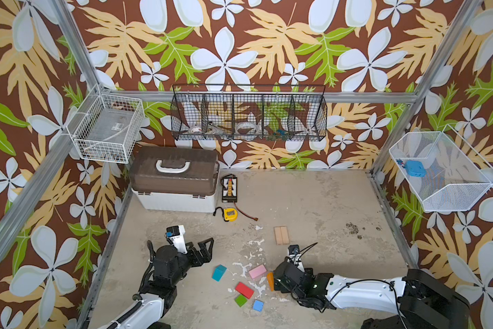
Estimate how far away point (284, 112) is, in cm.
98.3
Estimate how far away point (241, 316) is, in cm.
82.3
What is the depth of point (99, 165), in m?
0.968
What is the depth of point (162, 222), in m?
1.051
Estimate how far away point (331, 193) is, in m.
1.147
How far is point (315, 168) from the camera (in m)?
1.262
